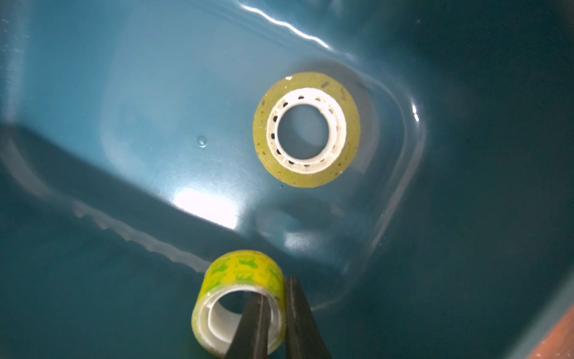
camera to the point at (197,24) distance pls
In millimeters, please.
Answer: 108
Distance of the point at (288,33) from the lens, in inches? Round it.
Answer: 4
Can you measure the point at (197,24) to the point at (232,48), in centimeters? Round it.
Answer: 2
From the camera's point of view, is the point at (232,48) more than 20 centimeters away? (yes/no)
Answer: No
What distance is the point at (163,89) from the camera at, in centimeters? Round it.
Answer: 12
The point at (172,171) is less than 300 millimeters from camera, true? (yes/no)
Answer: Yes
